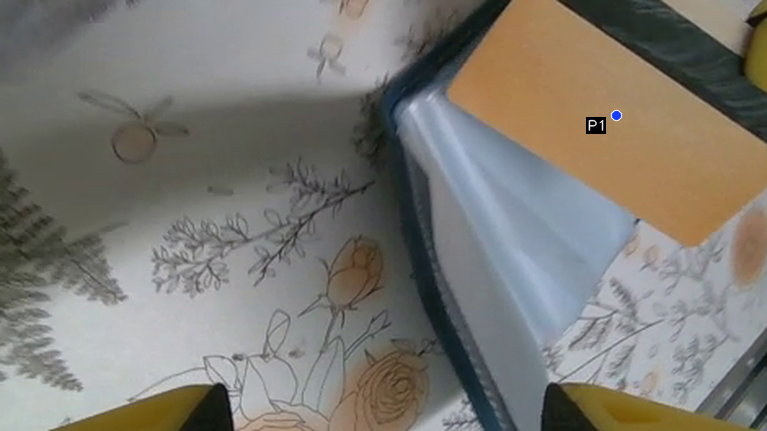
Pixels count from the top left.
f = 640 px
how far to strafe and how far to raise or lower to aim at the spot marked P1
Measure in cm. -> 5.6 cm right / 1.9 cm up
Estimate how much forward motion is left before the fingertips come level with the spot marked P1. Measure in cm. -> roughly 7.5 cm
